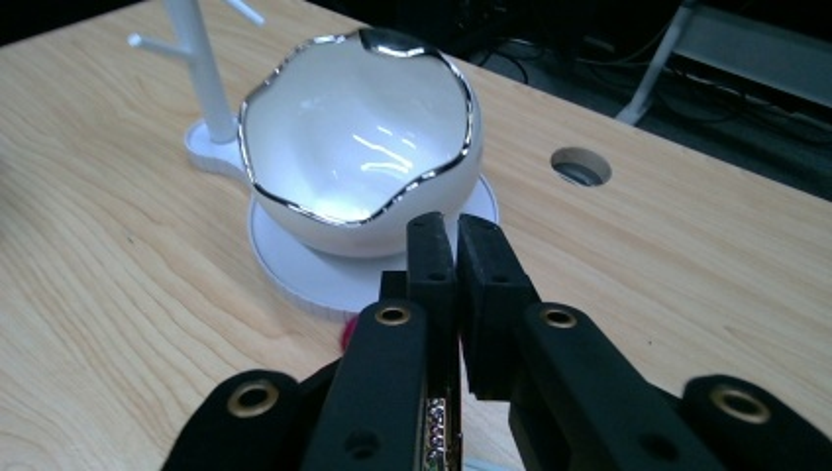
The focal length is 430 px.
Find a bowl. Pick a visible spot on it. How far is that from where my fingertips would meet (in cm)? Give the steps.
Where the fingertips would meet: pixel (449, 260), depth ≈ 11.2 cm
Bowl: pixel (360, 130), depth ≈ 29.5 cm
Forward = object depth − fingertip depth = 29.5 − 11.2 = 18.3 cm
Right of the fingertips ≈ -4.7 cm
Down from the fingertips ≈ -7.9 cm
Straight-line distance = √(forward² + right² + down²) = √(18.3² + (-4.7)² + (-7.9)²) = 20.5 cm
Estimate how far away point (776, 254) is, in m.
0.298
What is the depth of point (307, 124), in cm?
28.0
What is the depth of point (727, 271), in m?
0.286
